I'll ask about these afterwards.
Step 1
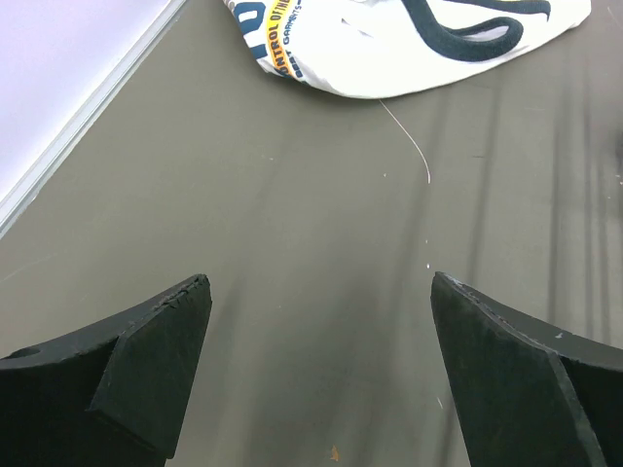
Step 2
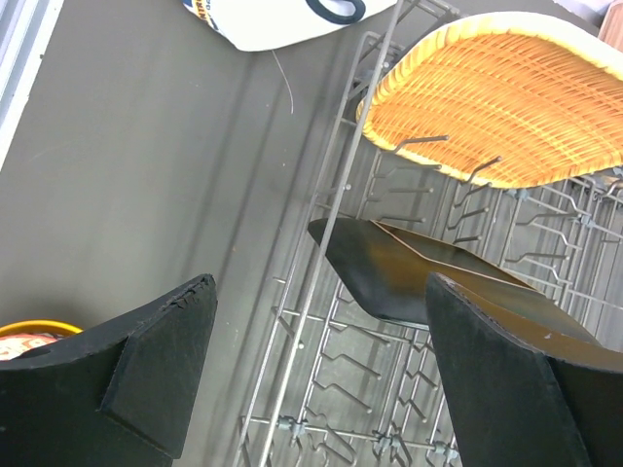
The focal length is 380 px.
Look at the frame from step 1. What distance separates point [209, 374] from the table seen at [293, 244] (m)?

Around 0.079 meters.

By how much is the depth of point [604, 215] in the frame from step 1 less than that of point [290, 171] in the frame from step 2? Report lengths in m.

0.193 meters.

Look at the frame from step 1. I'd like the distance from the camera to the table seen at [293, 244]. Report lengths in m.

Around 0.214 meters.

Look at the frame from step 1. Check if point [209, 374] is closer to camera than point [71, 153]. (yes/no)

Yes.

